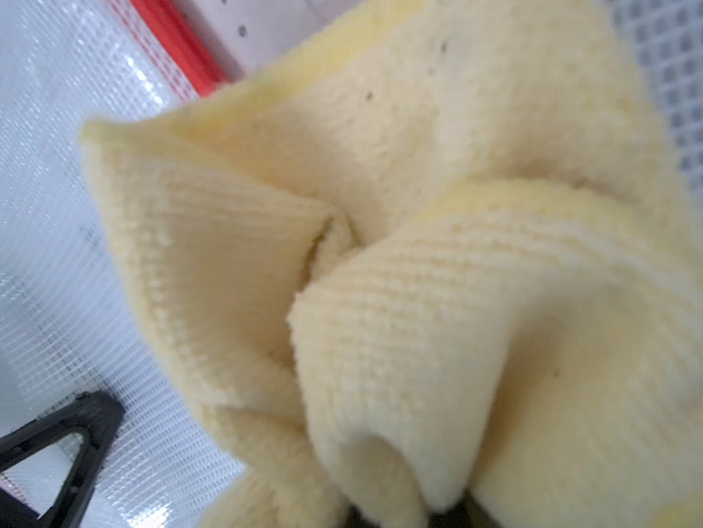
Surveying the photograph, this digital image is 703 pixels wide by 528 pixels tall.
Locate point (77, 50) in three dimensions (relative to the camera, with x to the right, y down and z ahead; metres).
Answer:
(-0.070, -0.052, 0.110)

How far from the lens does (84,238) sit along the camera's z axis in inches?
5.64

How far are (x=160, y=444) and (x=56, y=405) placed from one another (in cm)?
7.0

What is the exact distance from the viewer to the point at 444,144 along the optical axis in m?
0.063

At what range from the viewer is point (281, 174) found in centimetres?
7.7

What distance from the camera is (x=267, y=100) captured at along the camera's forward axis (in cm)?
7.4

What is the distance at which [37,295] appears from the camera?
17.6 cm

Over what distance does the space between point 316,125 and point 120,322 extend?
0.393 feet

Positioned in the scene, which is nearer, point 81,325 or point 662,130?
point 662,130

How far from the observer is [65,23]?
0.356 ft

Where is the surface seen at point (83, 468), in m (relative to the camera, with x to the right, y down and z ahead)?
(-0.110, 0.079, 0.185)

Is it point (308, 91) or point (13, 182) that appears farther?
point (13, 182)

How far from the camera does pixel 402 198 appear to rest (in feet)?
0.231

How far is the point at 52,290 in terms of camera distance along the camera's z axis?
0.553 ft

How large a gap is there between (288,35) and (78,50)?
66 millimetres

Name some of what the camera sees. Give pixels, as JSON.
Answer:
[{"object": "bunched yellow cloth", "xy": [455, 262]}]

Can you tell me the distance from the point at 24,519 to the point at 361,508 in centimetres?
18.9

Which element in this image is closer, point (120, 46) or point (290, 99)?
point (290, 99)
